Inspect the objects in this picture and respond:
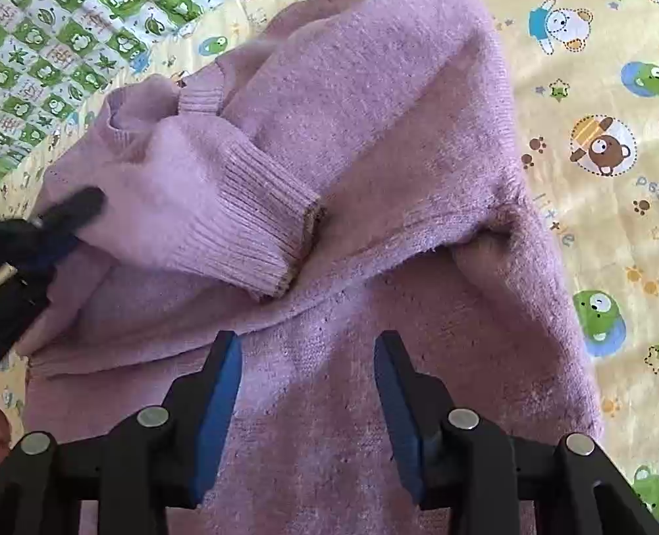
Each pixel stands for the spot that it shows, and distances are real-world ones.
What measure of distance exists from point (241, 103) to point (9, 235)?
0.146 metres

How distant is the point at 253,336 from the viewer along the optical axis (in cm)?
20.6

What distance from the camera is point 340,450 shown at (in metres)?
0.160

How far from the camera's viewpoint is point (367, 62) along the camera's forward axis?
0.178 meters

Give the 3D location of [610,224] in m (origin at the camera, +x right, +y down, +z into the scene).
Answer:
(0.114, -0.015, 0.134)

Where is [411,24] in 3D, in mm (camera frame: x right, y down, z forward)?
(41, -114, 165)

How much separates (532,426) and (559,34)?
0.175m

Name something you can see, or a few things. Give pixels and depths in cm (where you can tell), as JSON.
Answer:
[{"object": "sleeve", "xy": [205, 192]}, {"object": "purple sweater", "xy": [323, 396], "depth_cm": 17.8}]

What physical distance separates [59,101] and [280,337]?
44.0 cm

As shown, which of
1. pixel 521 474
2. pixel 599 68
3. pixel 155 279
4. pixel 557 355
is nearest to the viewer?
pixel 521 474

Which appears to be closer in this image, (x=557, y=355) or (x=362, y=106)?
(x=557, y=355)

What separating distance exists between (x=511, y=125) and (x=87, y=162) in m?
0.343

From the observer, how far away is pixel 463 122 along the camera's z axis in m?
0.152

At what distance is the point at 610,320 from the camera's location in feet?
0.410

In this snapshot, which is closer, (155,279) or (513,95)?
(513,95)

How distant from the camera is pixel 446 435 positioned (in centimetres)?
7.7

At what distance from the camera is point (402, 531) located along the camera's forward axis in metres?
0.127

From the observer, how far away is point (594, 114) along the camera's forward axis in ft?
0.465
